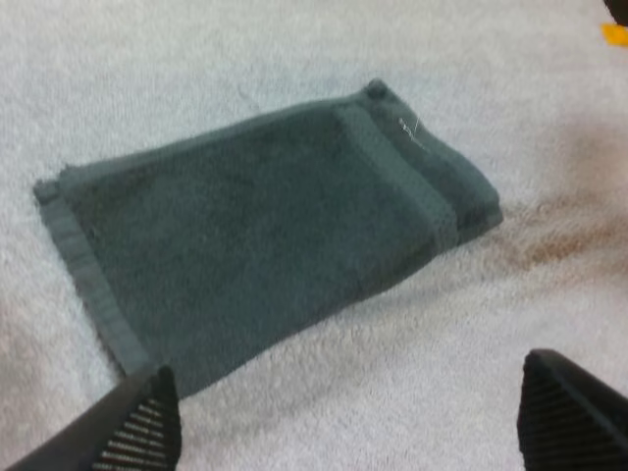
Input: What's the z-distance of point (563, 373) from the camera?
Output: about 8.8 cm
Input: Can you measure point (314, 117) to point (289, 262)?
Output: about 11.9 cm
Input: Is the distance from the camera to point (46, 130) greater than the distance to point (314, 117)? (Y/N)
Output: N
Input: which one closer to camera, point (20, 246) or point (289, 262)?
Output: point (20, 246)
Input: Is it more than 10 cm from the camera to point (58, 225)? (Y/N)
Output: Y
Input: Does point (284, 63) lie beyond 30 cm of the camera? (Y/N)
Output: Y
